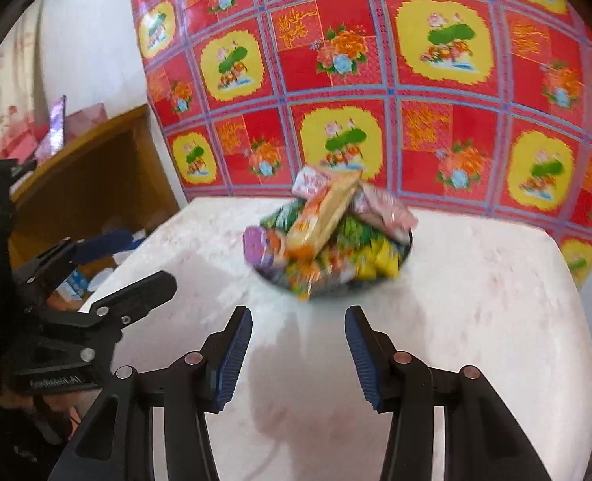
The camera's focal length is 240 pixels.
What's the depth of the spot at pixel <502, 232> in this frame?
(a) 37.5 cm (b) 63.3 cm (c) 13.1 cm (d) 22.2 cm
d
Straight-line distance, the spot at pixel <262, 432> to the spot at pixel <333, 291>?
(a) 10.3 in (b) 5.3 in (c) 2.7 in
b
